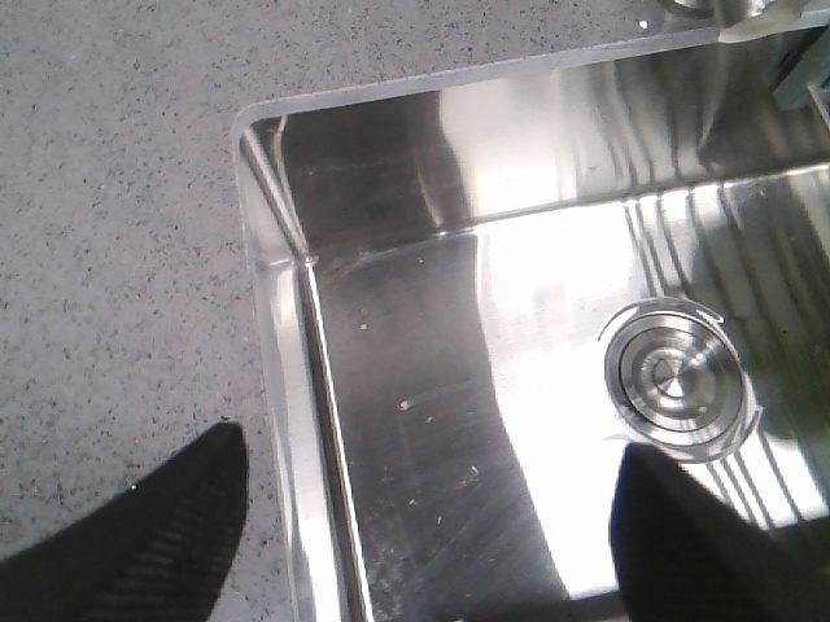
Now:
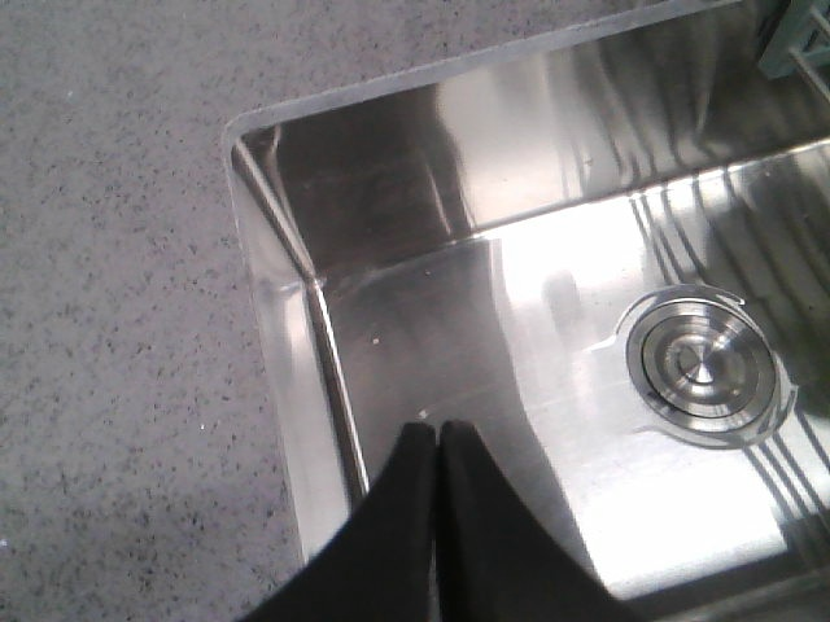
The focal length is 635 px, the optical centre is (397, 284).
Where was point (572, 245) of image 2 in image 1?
[564, 247]
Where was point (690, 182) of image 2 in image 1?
[685, 194]
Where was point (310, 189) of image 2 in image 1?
[313, 176]
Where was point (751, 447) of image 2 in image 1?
[713, 462]
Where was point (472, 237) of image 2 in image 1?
[467, 229]
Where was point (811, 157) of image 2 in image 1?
[805, 181]
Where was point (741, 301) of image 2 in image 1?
[720, 319]
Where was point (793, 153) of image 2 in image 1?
[788, 175]
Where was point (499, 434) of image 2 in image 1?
[476, 430]
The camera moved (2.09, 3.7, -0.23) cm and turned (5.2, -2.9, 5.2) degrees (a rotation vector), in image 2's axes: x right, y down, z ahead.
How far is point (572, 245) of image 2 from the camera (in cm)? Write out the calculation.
In image 1: (564, 247)
Lens distortion: small
With the camera's turn undone = (564, 247) rotated by (-5.2, 2.9, -5.2) degrees = (597, 288)
Disparity in y = 288 − 245 = 43 px
Pixels from centre = 288 − 284 = 4 px
Depth = (focal length × move down − pixels from centre × move ahead) / disparity = (635 × 3.7 − 4 × (-0.23)) / 43 = (2349.5 − (-0.92)) / 43 = 2350.42 / 43 = 54.7 cm
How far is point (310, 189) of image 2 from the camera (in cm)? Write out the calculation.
In image 1: (313, 176)
Lens distortion: small
With the camera's turn undone = (313, 176) rotated by (-5.2, 2.9, -5.2) degrees = (340, 241)
Disparity in y = 241 − 189 = 52 px
Pixels from centre = 241 − 284 = -43 px
Depth = (focal length × move down − pixels from centre × move ahead) / disparity = (635 × 3.7 − (-43) × (-0.23)) / 52 = (2349.5 − 9.89) / 52 = 2339.61 / 52 = 45.0 cm
